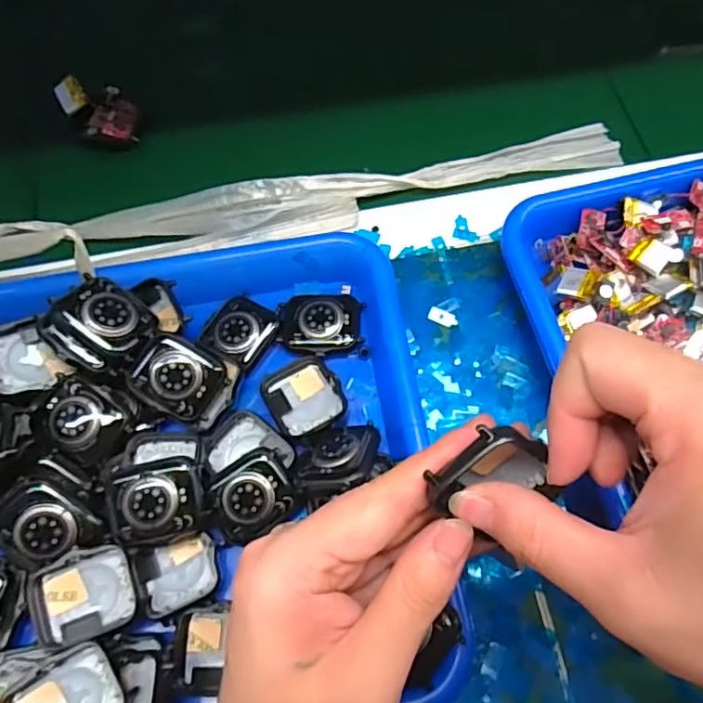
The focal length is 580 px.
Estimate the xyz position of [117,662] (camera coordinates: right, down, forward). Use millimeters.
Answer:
(-99, 135, 268)

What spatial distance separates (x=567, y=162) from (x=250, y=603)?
341 mm

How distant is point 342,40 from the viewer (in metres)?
1.043

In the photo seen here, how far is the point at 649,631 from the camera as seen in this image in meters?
0.145

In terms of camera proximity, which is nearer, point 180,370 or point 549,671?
point 549,671

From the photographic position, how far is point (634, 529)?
0.505 feet

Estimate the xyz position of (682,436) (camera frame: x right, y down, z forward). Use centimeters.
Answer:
(8.5, 2.2, 13.8)

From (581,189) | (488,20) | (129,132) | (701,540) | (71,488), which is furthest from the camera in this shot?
(488,20)

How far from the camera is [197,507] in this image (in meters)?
0.290

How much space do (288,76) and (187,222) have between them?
80.3cm

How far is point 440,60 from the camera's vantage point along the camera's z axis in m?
1.031

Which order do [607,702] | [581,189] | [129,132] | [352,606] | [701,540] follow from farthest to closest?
[129,132]
[581,189]
[607,702]
[352,606]
[701,540]

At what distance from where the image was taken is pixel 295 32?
103.5 centimetres

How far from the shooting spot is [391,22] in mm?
1021

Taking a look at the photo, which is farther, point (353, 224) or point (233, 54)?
point (233, 54)

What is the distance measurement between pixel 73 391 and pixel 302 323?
0.118 m

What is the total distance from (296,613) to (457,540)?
5.4 cm

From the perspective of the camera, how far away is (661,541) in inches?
5.75

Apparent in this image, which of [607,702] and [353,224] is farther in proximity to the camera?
[353,224]

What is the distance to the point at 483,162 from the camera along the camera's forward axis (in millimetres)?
391

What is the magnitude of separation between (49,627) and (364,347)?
19.6 cm

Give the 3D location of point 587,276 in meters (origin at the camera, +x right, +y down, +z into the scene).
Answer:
(0.132, -0.042, 0.309)

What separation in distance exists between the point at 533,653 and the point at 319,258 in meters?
0.238
